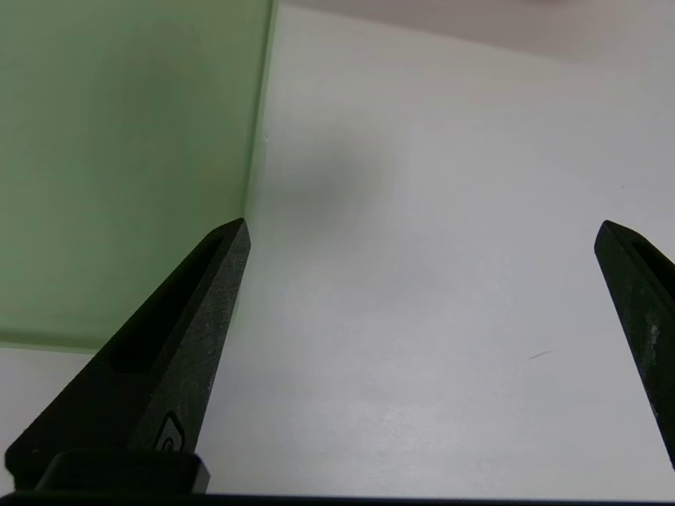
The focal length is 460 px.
the point at (562,168) further than 0.2 m from cam
yep
the point at (210,443) further than 0.5 m from cam
nope
the point at (374,247) further than 0.2 m from cam
yep
the point at (209,186) further than 0.13 m from cam
yep
